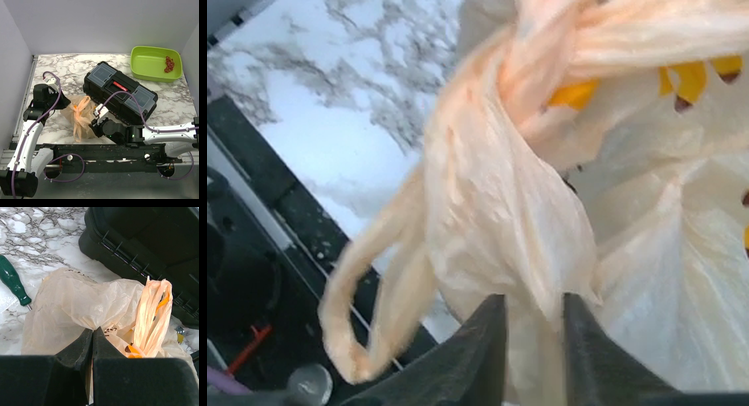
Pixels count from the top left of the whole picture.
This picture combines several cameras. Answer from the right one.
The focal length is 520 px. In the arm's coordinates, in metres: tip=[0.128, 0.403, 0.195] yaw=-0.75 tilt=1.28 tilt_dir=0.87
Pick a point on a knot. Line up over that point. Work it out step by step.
Knot: pixel (525, 62)
Where the gripper would land: (533, 308)
Error right in the picture ≈ -0.001 m
Error up in the picture ≈ 0.081 m
Picture right, in the arm's axes = (cos(yaw), sin(yaw)) = (cos(-0.75), sin(-0.75)) = (0.732, -0.682)
Picture up, in the arm's axes = (-sin(yaw), cos(yaw)) = (0.682, 0.732)
Move = error right × picture right + error up × picture up = -0.001 × (0.732, -0.682) + 0.081 × (0.682, 0.732) = (0.055, 0.060) m
Target = tip + move = (0.128, 0.403) + (0.055, 0.060) = (0.183, 0.463) m
Length of the move = √(0.055² + 0.060²) = 0.081 m
Lined up to begin with (within 0.02 m)? 0.081 ≥ 0.02, so no
